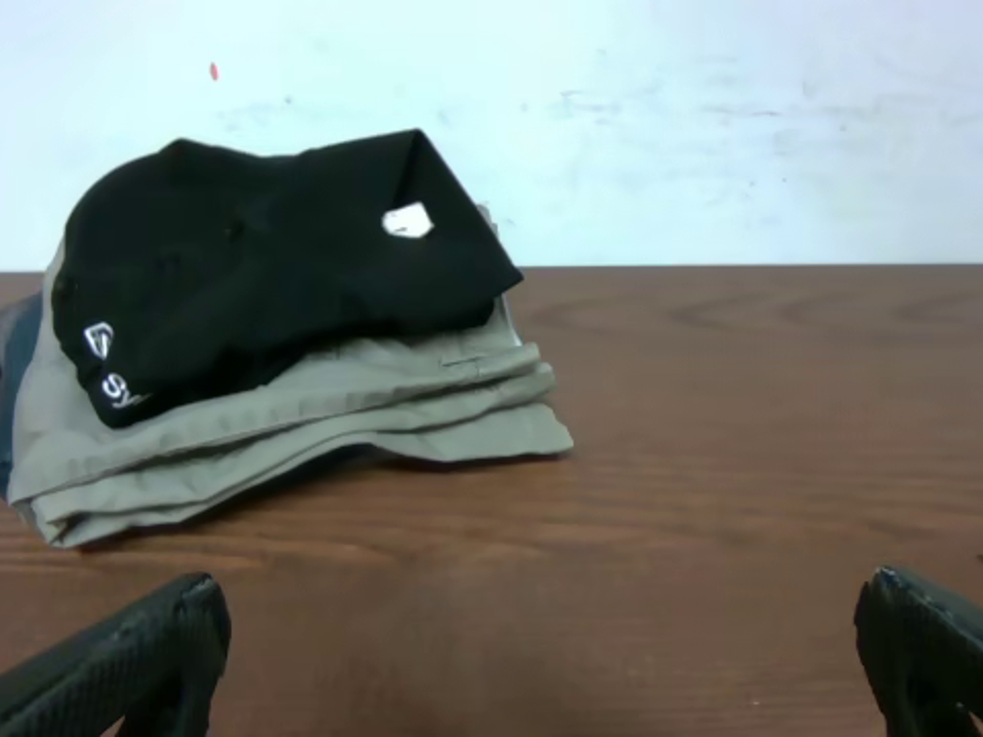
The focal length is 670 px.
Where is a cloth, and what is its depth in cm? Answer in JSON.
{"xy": [429, 398], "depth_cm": 35.6}
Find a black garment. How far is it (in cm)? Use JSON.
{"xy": [238, 265], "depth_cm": 33.4}
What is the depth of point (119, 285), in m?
0.325
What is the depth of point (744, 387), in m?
0.451
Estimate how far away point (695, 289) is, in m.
0.579
